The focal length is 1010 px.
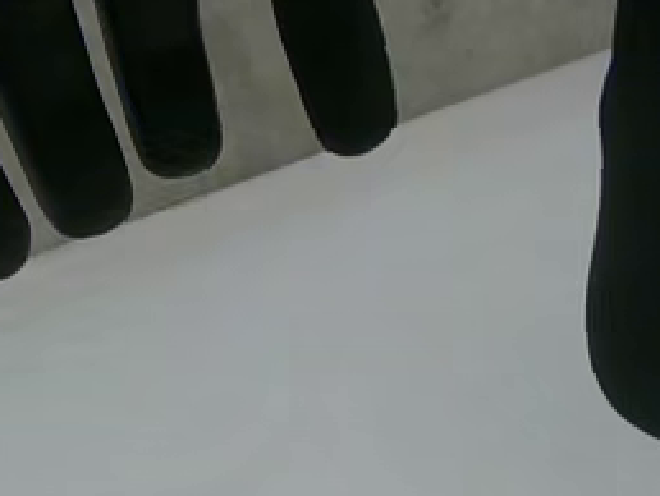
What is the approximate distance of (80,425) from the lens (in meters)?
0.428

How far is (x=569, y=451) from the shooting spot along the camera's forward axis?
0.323 meters

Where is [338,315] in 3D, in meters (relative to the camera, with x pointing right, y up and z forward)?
(0.004, -0.033, 0.472)

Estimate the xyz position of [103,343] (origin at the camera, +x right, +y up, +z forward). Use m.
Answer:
(-0.118, -0.050, 0.517)

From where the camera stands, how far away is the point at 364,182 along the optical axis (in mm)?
680

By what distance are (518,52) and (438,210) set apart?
1.024 ft

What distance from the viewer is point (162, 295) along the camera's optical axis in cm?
56.7

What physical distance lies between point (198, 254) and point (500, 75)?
0.344m

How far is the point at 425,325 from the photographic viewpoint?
439mm

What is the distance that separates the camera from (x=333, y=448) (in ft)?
1.174

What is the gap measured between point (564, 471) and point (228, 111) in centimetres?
50.3

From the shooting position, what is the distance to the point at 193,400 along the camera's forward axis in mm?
426

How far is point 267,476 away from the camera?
0.352 m

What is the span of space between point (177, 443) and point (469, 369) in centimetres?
11.8

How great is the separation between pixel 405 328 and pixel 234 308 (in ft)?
0.374

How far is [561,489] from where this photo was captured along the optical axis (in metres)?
0.305

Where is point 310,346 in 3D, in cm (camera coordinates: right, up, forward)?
(-0.9, -4.5, 44.8)
